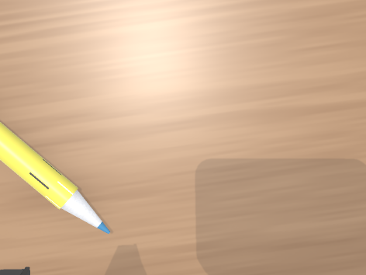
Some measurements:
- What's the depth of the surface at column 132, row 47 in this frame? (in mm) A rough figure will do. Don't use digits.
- two hundred thirty-eight millimetres
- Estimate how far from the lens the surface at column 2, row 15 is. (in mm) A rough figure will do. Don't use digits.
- two hundred thirty-seven millimetres
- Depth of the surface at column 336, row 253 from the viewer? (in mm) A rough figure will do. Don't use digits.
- two hundred fifty millimetres
